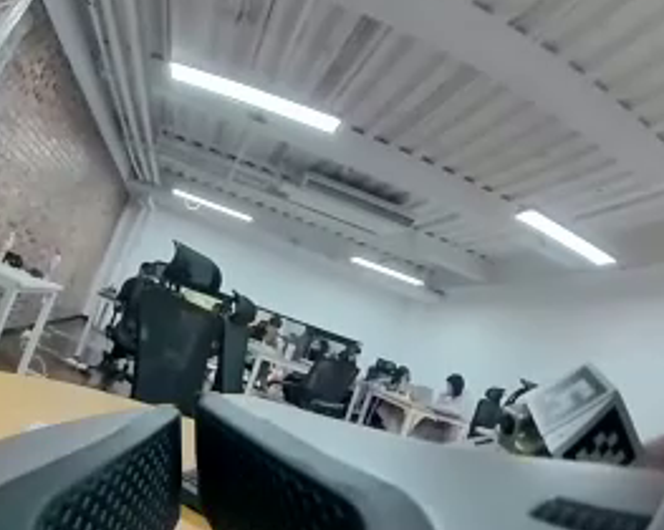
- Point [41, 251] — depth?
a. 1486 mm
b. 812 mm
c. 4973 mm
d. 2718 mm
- d
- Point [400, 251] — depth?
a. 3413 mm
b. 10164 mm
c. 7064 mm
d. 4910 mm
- d
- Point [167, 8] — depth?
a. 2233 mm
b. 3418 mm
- a
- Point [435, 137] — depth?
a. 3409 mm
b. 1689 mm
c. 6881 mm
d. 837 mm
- a
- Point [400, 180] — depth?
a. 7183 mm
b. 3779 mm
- b
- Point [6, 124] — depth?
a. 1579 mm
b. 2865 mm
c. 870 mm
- a
